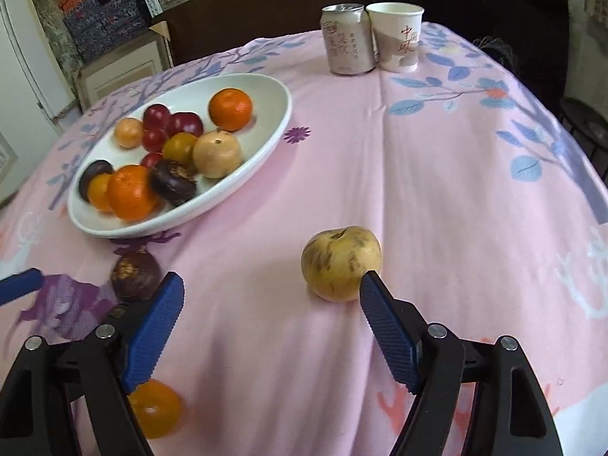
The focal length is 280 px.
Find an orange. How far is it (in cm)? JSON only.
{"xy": [230, 108], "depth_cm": 25.3}
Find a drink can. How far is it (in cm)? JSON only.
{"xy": [344, 23], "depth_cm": 27.0}
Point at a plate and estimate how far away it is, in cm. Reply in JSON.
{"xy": [270, 95], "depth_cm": 27.5}
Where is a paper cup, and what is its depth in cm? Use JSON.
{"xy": [394, 20], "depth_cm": 24.2}
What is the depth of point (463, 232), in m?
0.138
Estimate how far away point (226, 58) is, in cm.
47.0
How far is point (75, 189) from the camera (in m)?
0.246
